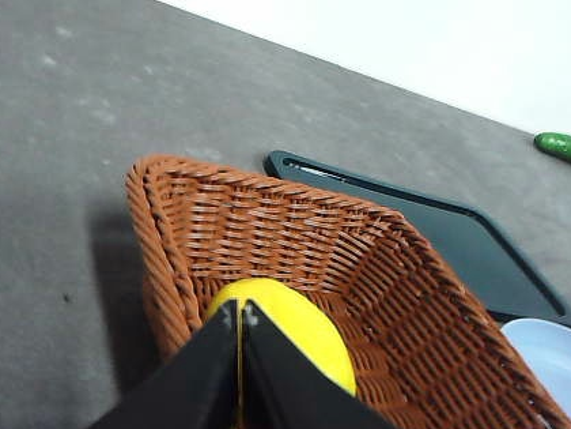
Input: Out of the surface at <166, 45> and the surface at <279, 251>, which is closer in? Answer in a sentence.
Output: Of the surface at <166, 45> and the surface at <279, 251>, nearest the camera position is the surface at <279, 251>.
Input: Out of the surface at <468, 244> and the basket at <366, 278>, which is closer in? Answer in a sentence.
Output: Of the surface at <468, 244> and the basket at <366, 278>, nearest the camera position is the basket at <366, 278>.
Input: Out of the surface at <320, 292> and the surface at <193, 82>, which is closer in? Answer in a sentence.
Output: Of the surface at <320, 292> and the surface at <193, 82>, nearest the camera position is the surface at <320, 292>.
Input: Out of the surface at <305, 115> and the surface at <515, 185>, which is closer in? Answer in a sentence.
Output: Of the surface at <305, 115> and the surface at <515, 185>, nearest the camera position is the surface at <305, 115>.
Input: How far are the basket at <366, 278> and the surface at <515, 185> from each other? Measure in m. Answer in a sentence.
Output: The actual distance between the basket at <366, 278> and the surface at <515, 185> is close to 0.500 meters.
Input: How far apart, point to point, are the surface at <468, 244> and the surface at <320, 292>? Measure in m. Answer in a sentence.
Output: The straight-line distance between the surface at <468, 244> and the surface at <320, 292> is 0.245 meters.
